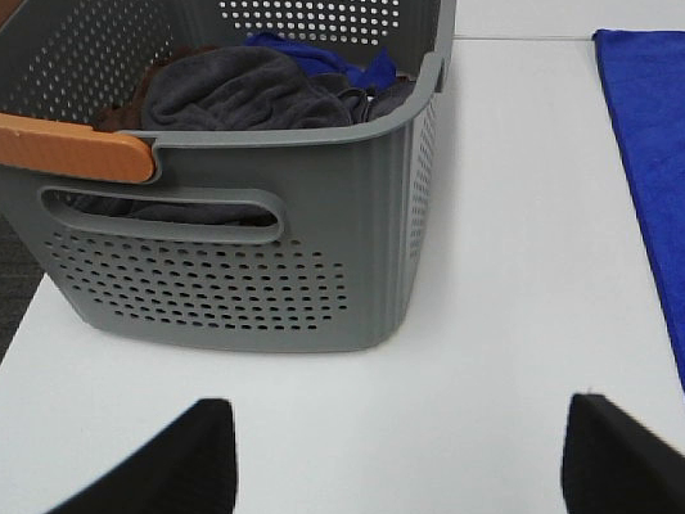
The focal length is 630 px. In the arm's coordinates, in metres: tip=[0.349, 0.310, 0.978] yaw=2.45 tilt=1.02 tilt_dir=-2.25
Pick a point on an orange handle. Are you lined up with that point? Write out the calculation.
Orange handle: at (64, 147)
Where the gripper would land if it went straight down: below the picture
Offset right in the picture ≈ -0.143 m
Offset up in the picture ≈ 0.163 m
Picture right, in the arm's axes = (cos(yaw), sin(yaw)) = (cos(2.45), sin(2.45)) = (-0.770, 0.638)
Picture up, in the arm's axes = (-sin(yaw), cos(yaw)) = (-0.638, -0.770)
Move = offset right × picture right + offset up × picture up = -0.143 × (-0.770, 0.638) + 0.163 × (-0.638, -0.770) = (0.006, -0.217) m
Target = tip + move = (0.349, 0.310) + (0.006, -0.217) = (0.355, 0.093) m
Length of the move = √(0.006² + (-0.217)²) = 0.217 m
Lined up (within 0.02 m)? 0.217 ≥ 0.02, so no
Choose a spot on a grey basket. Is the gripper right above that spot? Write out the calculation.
Grey basket: at (247, 252)
Where the gripper would land if it went straight down: below the picture
Offset right in the picture ≈ -0.079 m
Offset up in the picture ≈ 0.166 m
Picture right, in the arm's axes = (cos(yaw), sin(yaw)) = (cos(2.45), sin(2.45)) = (-0.770, 0.638)
Picture up, in the arm's axes = (-sin(yaw), cos(yaw)) = (-0.638, -0.770)
Move = offset right × picture right + offset up × picture up = -0.079 × (-0.770, 0.638) + 0.166 × (-0.638, -0.770) = (-0.045, -0.178) m
Target = tip + move = (0.349, 0.310) + (-0.045, -0.178) = (0.304, 0.132) m
Length of the move = √((-0.045)² + (-0.178)²) = 0.184 m
Lined up (within 0.02 m)? 0.184 ≥ 0.02, so no
